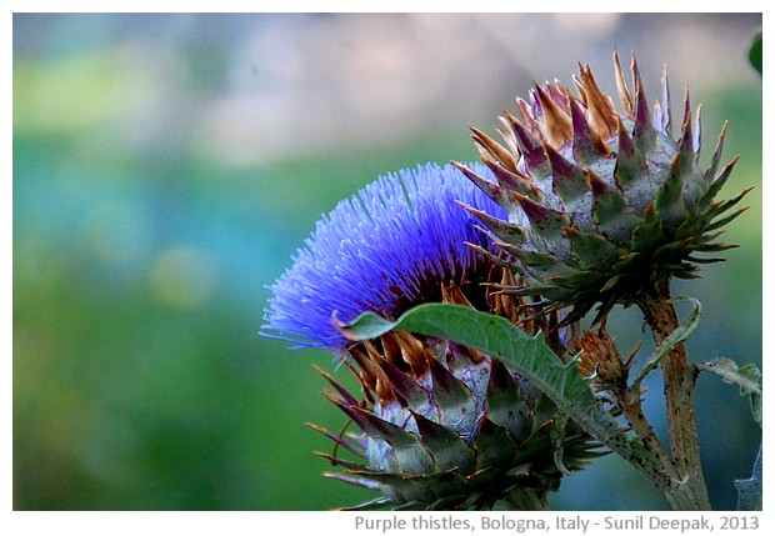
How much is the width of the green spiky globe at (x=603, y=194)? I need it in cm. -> I'd estimate 6.2 cm.
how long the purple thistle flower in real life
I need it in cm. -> 7.3 cm.
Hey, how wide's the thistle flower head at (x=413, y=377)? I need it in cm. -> Probably around 5.7 cm.
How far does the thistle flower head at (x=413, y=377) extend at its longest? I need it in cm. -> Around 8.6 cm, longest side.
